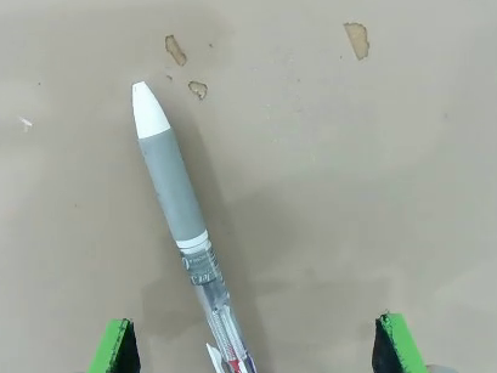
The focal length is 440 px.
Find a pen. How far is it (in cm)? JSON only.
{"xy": [232, 360], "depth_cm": 15.8}
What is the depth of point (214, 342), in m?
0.163
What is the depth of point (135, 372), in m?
0.133
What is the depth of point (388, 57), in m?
0.134
